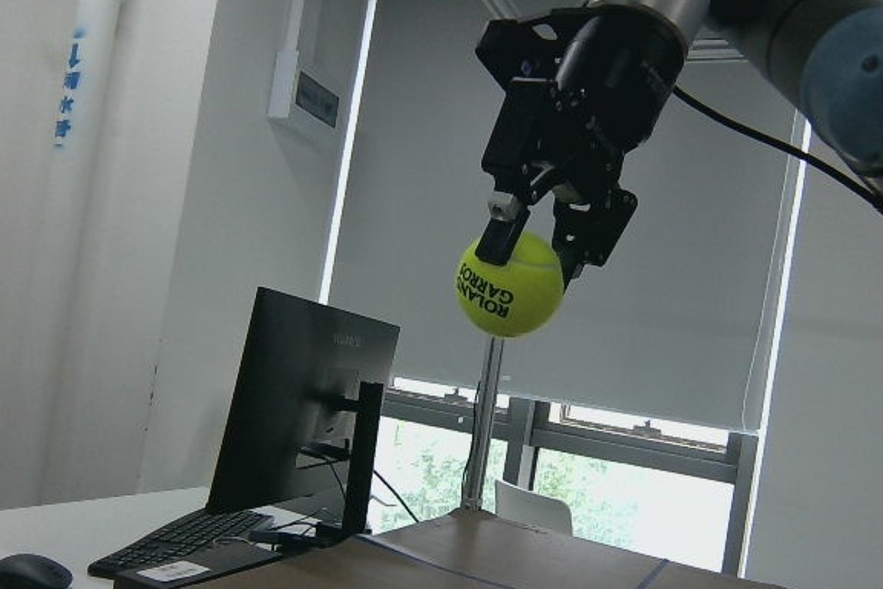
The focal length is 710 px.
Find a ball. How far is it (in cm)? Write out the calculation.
Position in the image: (509, 301)
Endpoints: (457, 294), (561, 277)
Apparent span = √((561 - 457)² + (294 - 277)²) = 105 px
Physical span ≈ 6.3 cm
Distance from the camera = focal length · physical span / apparent span = 710 · 6.3 / 105 = 42.6 cm
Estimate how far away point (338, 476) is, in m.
1.24
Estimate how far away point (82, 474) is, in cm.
218.2
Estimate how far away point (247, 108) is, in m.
2.28
